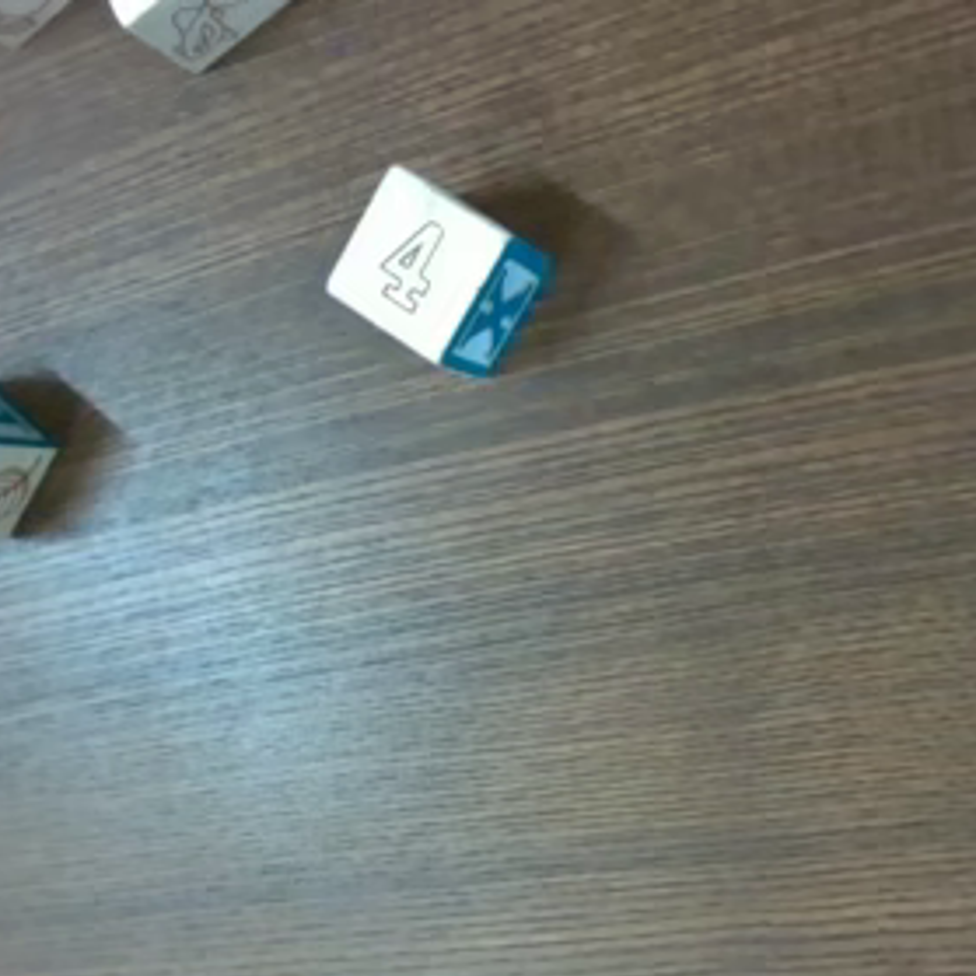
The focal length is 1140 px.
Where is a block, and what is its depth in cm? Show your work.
Position in the image: (439, 278)
Edges: (358, 227), (522, 328)
Size in the image = sqrt((522 - 358)^2 + (328 - 227)^2) = 193 px
Real size ≈ 4.0 cm
Distance from the camera = focal length * real size / size in the image = 1140 * 4.0 / 193 = 23.6 cm
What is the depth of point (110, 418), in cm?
29.0
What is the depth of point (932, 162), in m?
0.227
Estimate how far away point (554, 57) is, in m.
0.248
